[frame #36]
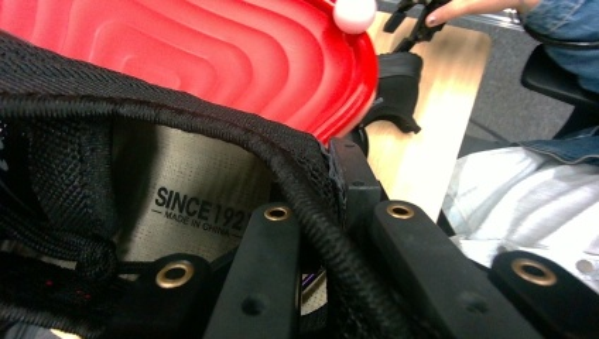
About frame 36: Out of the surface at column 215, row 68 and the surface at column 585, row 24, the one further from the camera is the surface at column 585, row 24.
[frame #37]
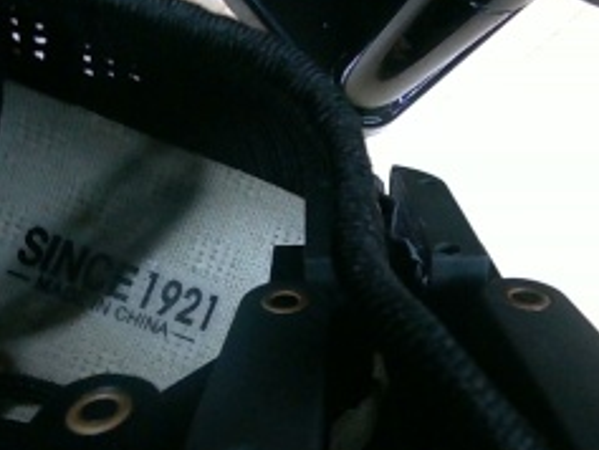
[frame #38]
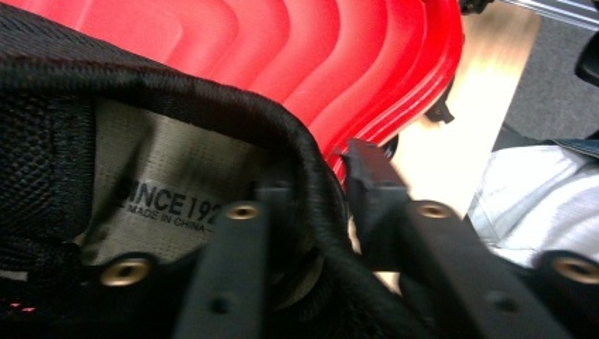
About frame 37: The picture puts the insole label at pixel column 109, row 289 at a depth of 0.133 metres.
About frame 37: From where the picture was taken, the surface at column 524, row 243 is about 0.166 metres away.
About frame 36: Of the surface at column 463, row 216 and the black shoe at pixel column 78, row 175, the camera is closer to the black shoe at pixel column 78, row 175.
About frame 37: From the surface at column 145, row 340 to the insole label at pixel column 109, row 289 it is 0.015 metres.
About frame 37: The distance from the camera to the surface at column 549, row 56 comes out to 0.170 metres.
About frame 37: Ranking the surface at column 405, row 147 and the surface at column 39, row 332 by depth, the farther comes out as the surface at column 405, row 147.
